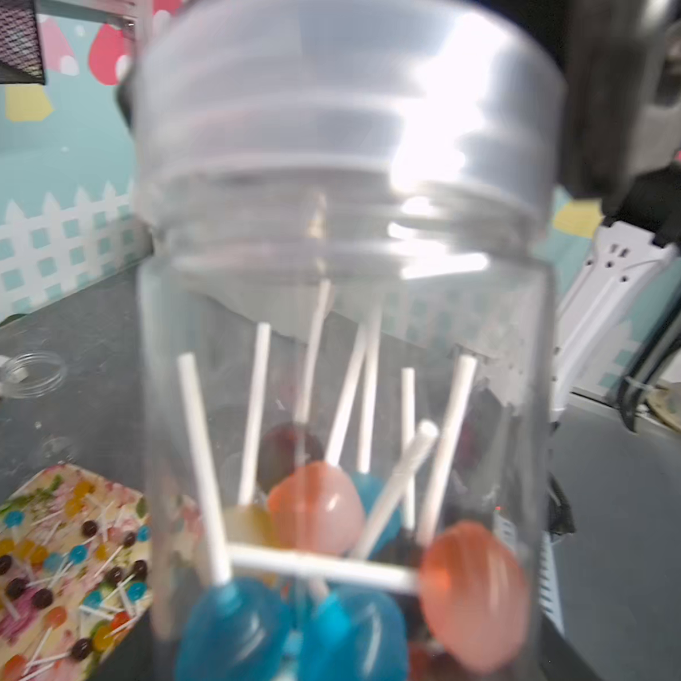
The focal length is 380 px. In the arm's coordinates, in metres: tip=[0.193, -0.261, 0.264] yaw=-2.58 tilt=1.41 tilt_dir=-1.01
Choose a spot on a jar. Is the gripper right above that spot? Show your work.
Jar: at (345, 369)
Where the gripper would land: (341, 550)
Gap right in the image ≈ 0.001 m
Gap up in the image ≈ -0.001 m
Image right, in the arm's axes = (cos(yaw), sin(yaw)) = (cos(-2.58), sin(-2.58)) = (-0.846, -0.533)
Image up, in the arm's axes = (-sin(yaw), cos(yaw)) = (0.533, -0.846)
Move = gap right * image right + gap up * image up = 0.001 * (-0.846, -0.533) + (-0.001) * (0.533, -0.846) = (-0.001, 0.000) m
Goal = tip + move = (0.193, -0.261) + (-0.001, 0.000) = (0.192, -0.261) m
Length of the move = sqrt((-0.001)^2 + 0.000^2) = 0.001 m
Lined up (within 0.02 m)? 0.001 < 0.02, so yes
